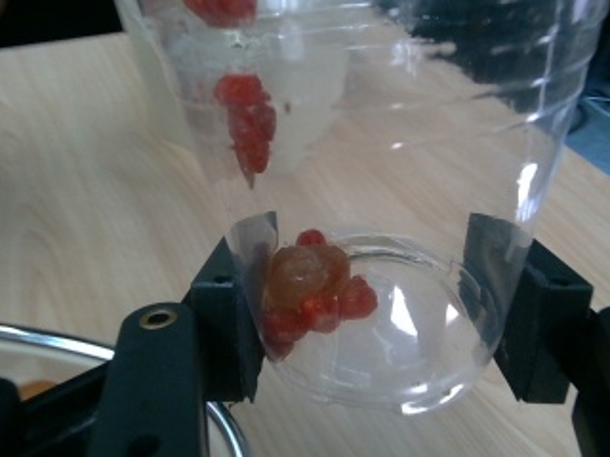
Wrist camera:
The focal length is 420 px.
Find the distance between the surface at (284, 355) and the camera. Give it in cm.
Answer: 7.7
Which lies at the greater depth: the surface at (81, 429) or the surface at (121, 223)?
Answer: surface at (121, 223)
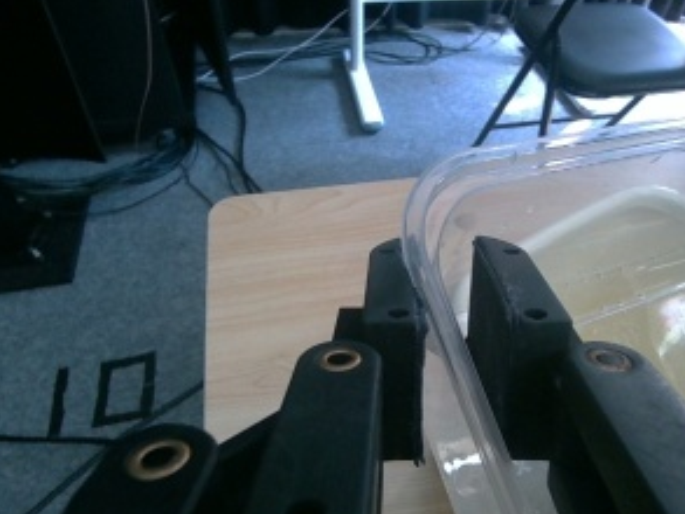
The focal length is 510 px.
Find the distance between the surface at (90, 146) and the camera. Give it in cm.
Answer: 126.2
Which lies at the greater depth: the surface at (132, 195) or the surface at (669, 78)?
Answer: surface at (132, 195)
